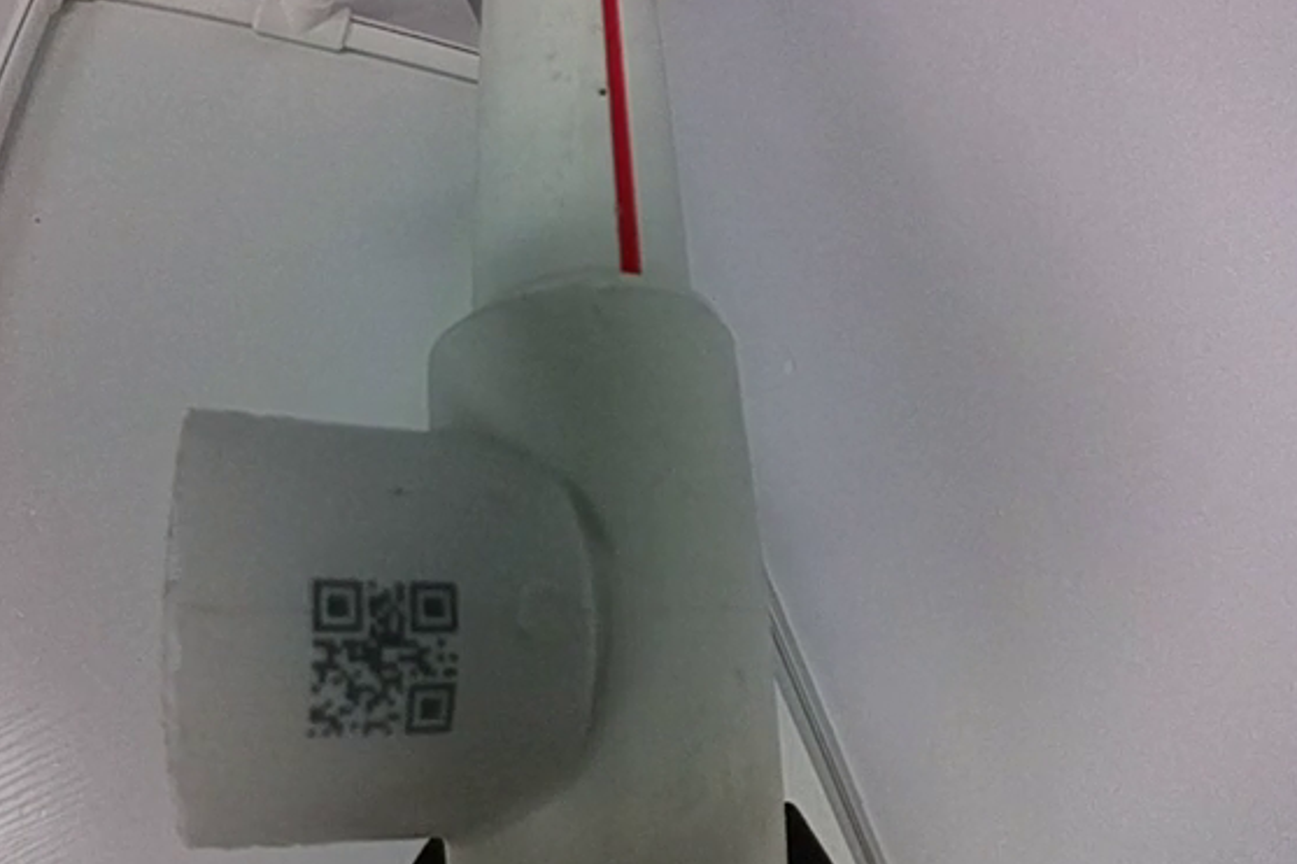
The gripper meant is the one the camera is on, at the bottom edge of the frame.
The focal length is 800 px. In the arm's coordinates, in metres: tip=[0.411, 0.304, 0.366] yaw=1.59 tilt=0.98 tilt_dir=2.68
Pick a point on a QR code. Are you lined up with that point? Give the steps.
QR code: pixel (383, 634)
Going straight down, the gripper lands at: (241, 732)
Gap right in the image: about -0.044 m (measured in the arm's xy plane; from this camera angle, the point appears right of the landing spot)
Gap up in the image: about 0.021 m
Image right, in the arm's axes = (cos(yaw), sin(yaw)) = (cos(1.59), sin(1.59)) = (-0.019, 1.000)
Image up, in the arm's axes = (-sin(yaw), cos(yaw)) = (-1.000, -0.019)
Move = gap right * image right + gap up * image up = -0.044 * (-0.019, 1.000) + 0.021 * (-1.000, -0.019) = (-0.020, -0.044) m
Goal = tip + move = (0.411, 0.304) + (-0.020, -0.044) = (0.391, 0.260) m
Distance to move = sqrt((-0.020)^2 + (-0.044)^2) = 0.048 m
Lined up (within 0.02 m)? 0.048 >= 0.02, so no
